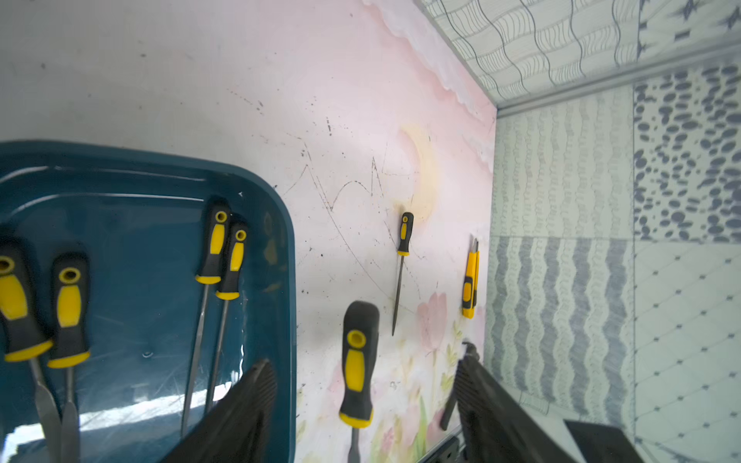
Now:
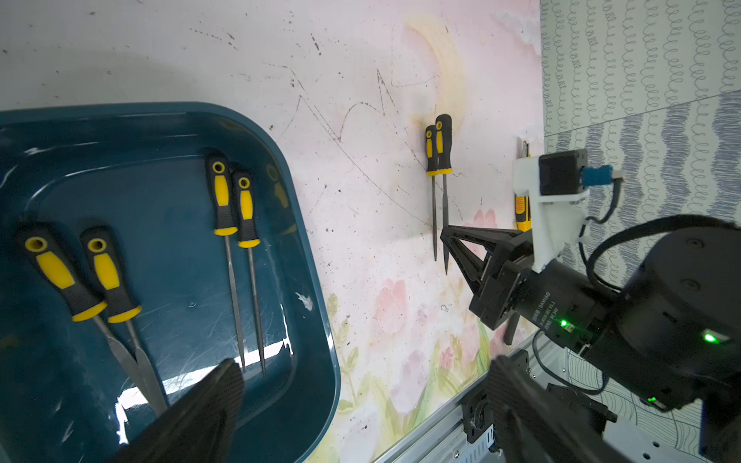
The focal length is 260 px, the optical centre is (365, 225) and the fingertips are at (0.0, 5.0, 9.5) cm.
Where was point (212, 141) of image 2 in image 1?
[221, 190]
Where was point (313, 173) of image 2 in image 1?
[302, 235]
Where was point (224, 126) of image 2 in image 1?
[237, 181]
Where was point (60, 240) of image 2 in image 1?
[27, 264]
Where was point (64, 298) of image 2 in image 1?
[5, 332]
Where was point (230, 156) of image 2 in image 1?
[234, 207]
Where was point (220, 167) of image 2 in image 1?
[223, 216]
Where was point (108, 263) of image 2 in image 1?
[74, 297]
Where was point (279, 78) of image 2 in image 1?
[292, 147]
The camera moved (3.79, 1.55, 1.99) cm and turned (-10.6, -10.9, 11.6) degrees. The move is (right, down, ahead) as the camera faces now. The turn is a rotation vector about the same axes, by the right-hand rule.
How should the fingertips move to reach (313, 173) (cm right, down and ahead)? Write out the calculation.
Match in image 1: (302, 235)
Lens distortion: small
Without the rotation = (302, 235) rotated by (10.6, 10.9, -11.6) degrees = (351, 195)
Disparity in x = 351 - 313 = 38 px
Pixels from centre = 351 - 365 = -14 px
Depth = (focal length · move right - pixels from centre · move ahead) / disparity = (260 · 3.79 - (-14) · 1.99) / 38 = (985.4 - (-27.86)) / 38 = 1013.26 / 38 = 26.7 cm
Right of the camera ≈ -5.3 cm
Down from the camera ≈ -4.9 cm
Offset = (right, down, depth) - fingertips = (-5.3, -4.9, 26.7) - (0.0, 5.0, 9.5) = (-5.3, -9.9, 17.2) cm
Between the fingers? no
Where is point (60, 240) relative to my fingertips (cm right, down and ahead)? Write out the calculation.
Match in image 1: (27, 264)
Lens distortion: small
Without the rotation = (27, 264) rotated by (10.6, 10.9, -11.6) degrees = (148, 262)
Disparity in x = 148 - 60 = 88 px
Pixels from centre = 148 - 365 = -217 px
Depth = (focal length · move right - pixels from centre · move ahead) / disparity = (260 · 3.79 - (-217) · 1.99) / 88 = (985.4 - (-431.83)) / 88 = 1417.23 / 88 = 16.1 cm
Right of the camera = (x - centre x) · depth / focal length = (60 - 365) · 16.1 / 260 = -18.9 cm
Down from the camera = (y - centre y) · depth / focal length = (240 - 225) · 16.1 / 260 = 0.9 cm
Offset = (right, down, depth) - fingertips = (-18.9, 0.9, 16.1) - (0.0, 5.0, 9.5) = (-18.9, -4.1, 6.6) cm
Between the fingers? no
